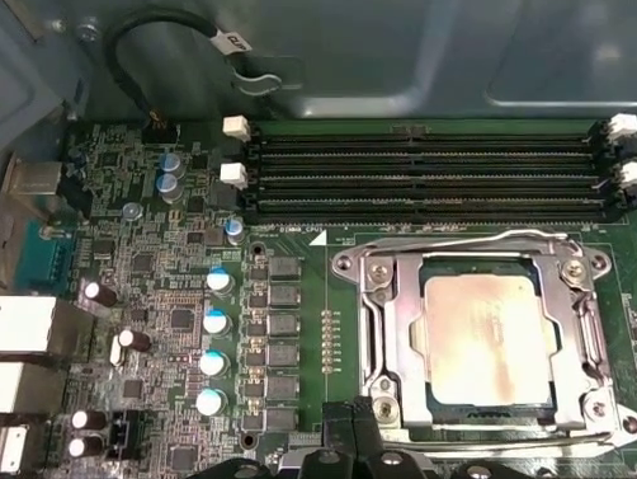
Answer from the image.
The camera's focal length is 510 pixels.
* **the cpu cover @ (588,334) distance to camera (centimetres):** 17
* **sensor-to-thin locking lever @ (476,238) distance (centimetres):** 19
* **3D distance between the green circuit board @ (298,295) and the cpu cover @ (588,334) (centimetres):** 10
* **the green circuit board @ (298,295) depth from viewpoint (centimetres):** 18
